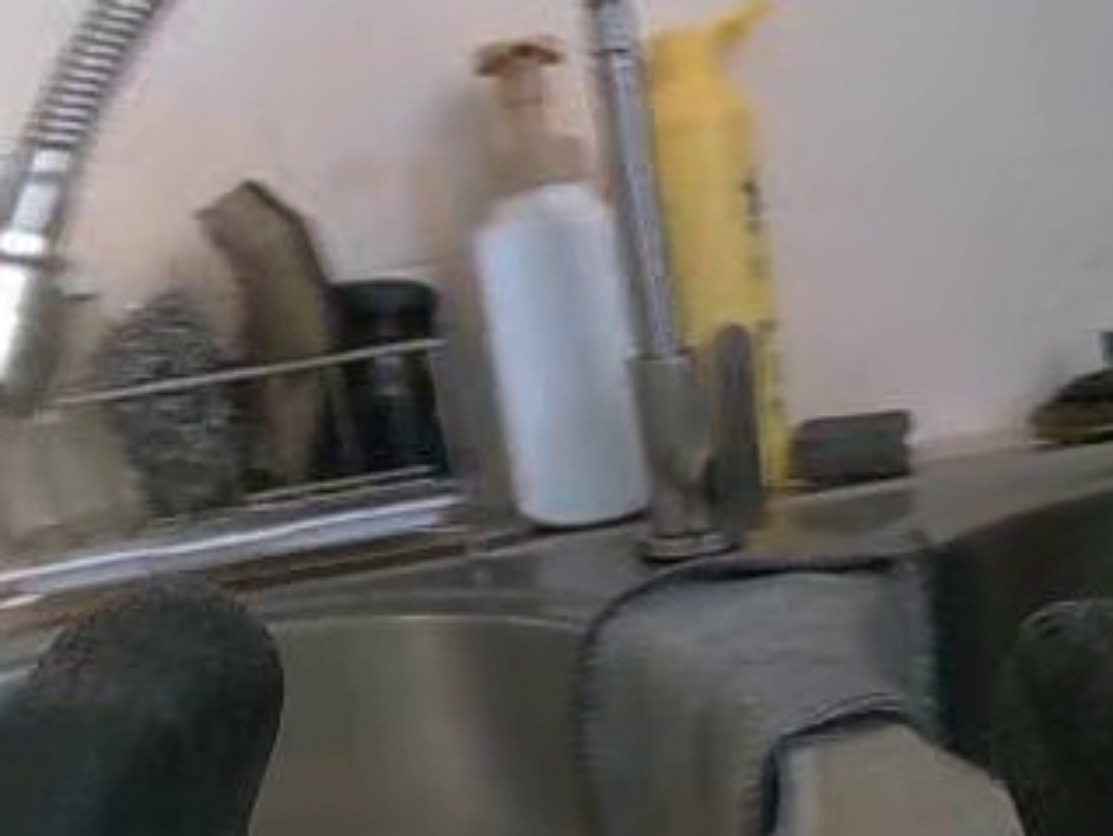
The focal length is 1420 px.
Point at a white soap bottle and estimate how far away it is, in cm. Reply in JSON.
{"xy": [547, 253], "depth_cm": 55.7}
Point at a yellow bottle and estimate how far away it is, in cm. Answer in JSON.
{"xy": [701, 117], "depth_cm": 57.3}
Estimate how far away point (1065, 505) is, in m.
0.540
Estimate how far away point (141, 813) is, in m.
0.073
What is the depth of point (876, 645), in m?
0.426
